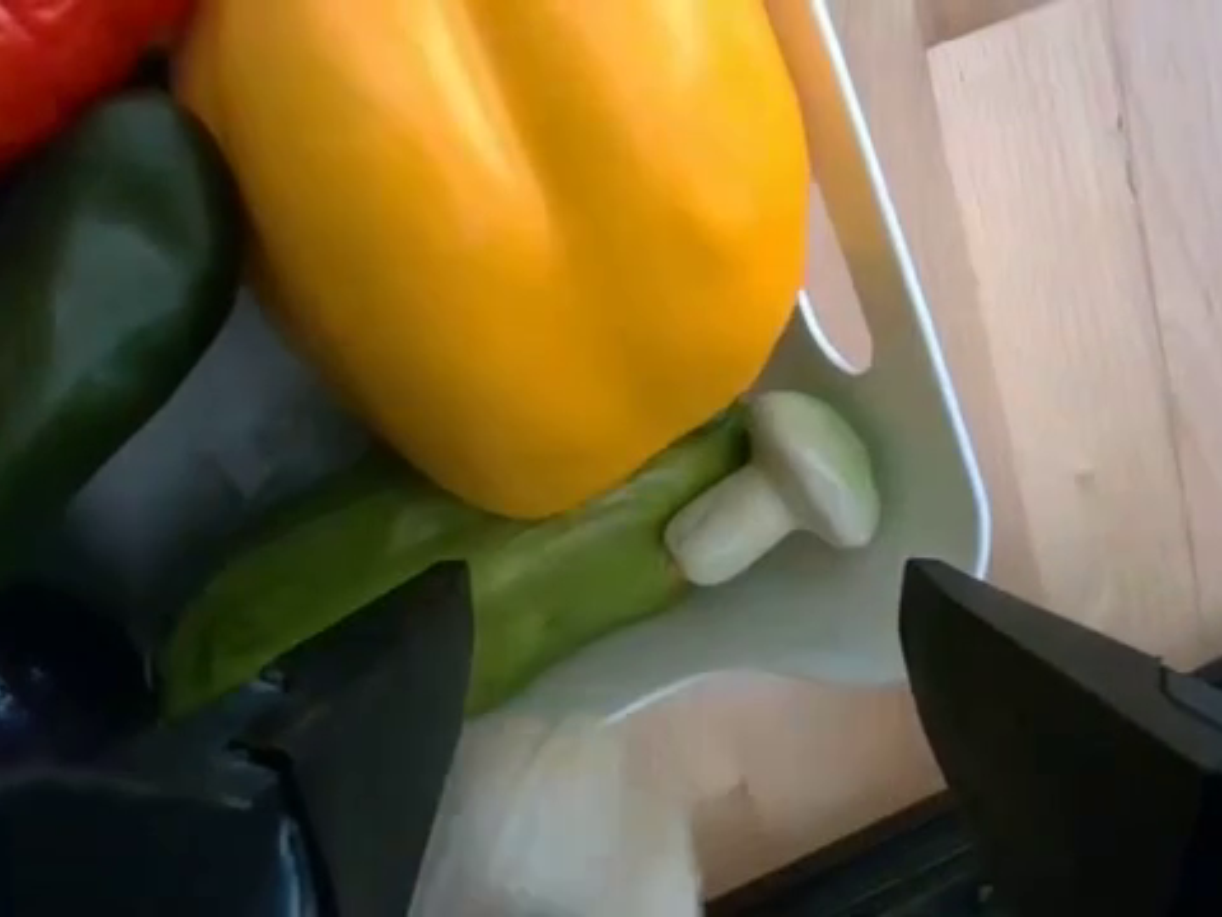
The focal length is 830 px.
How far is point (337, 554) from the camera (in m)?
0.13
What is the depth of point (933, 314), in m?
0.20
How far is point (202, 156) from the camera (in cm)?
8.8
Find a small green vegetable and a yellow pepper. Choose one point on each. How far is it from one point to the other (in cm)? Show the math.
Small green vegetable: pixel (571, 571), depth ≈ 13.7 cm
Yellow pepper: pixel (520, 161), depth ≈ 8.9 cm
Gap across the image ≈ 5.1 cm
Depth gap = 13.7 - 8.9 = 4.8 cm
Distance = √(gap across the image² + depth gap²) = √(5.1² + 4.8²) = 7.0 cm
